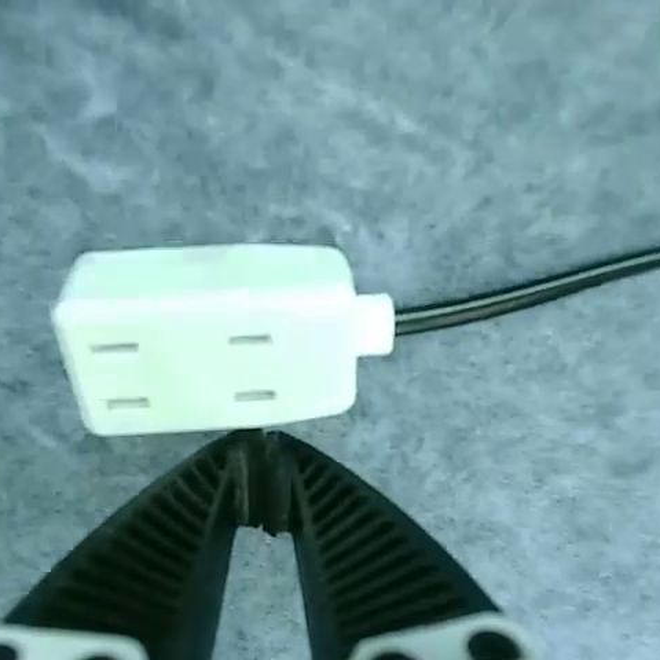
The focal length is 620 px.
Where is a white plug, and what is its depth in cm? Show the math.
Position in the image: (205, 337)
Endpoints: (59, 345), (393, 327)
Size in pixels = √((393 - 59)² + (345 - 327)²) = 334 px
True size ≈ 6.7 cm
Depth = focal length × true size / size in pixels = 620 × 6.7 / 334 = 12.4 cm
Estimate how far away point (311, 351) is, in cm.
12.5
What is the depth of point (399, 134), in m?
0.112
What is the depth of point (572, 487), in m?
0.163
